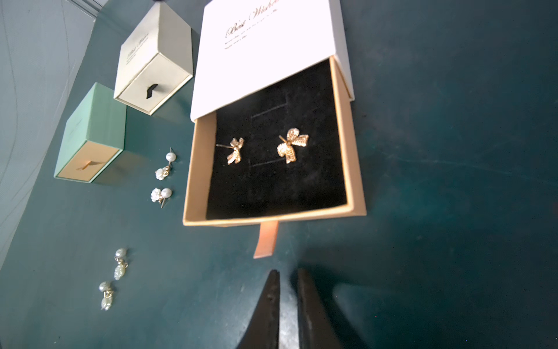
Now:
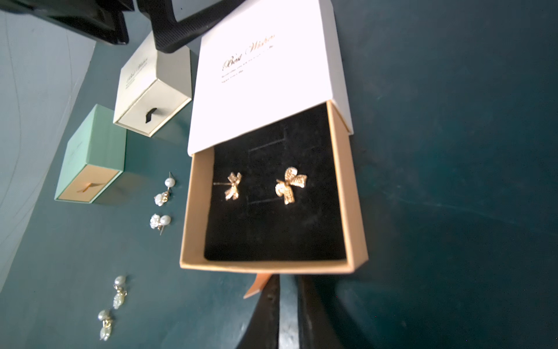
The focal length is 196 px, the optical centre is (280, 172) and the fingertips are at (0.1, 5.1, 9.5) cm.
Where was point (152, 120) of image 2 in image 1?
[153, 97]
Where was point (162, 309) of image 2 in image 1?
[163, 278]
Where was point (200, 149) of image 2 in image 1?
[203, 114]
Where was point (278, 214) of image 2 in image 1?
[280, 173]
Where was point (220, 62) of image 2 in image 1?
[223, 29]
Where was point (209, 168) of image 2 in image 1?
[212, 135]
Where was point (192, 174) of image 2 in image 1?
[195, 139]
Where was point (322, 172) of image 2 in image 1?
[324, 131]
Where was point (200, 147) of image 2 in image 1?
[203, 112]
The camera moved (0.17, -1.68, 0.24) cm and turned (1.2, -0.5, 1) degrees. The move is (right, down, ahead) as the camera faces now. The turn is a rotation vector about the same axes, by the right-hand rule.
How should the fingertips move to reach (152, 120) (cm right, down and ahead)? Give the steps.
In image 1: (153, 97)
Lens distortion: small, but non-square pixels can throw off triangulation
Depth ≈ 22.5 cm
Right of the camera ≈ -14.8 cm
Down from the camera ≈ -5.5 cm
Offset = (right, down, depth) - fingertips = (-14.8, -5.5, 22.5) - (0.1, 5.1, 9.5) = (-14.9, -10.6, 13.0) cm
Is that point where the fingertips would close? no
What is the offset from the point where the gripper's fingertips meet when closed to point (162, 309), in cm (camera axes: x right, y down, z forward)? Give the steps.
In image 1: (163, 278)
Lens distortion: small
Corrected for the turn = (163, 278) rotated by (-1.2, 0.5, -1) degrees = (166, 285)
Disparity in y = 285 - 309 = -24 px
Pixels from centre = 285 - 172 = 113 px
Depth = (focal length · move down - pixels from centre · move ahead) / disparity = (196 · (-1.68) - 113 · 0.24) / (-24) = (-329.28 - 27.12) / (-24) = -356.4 / (-24) = 14.8 cm
Right of the camera ≈ -9.0 cm
Down from the camera ≈ 9.7 cm
Offset = (right, down, depth) - fingertips = (-9.0, 9.7, 14.8) - (0.1, 5.1, 9.5) = (-9.1, 4.6, 5.3) cm
Is that point where the fingertips would close? no
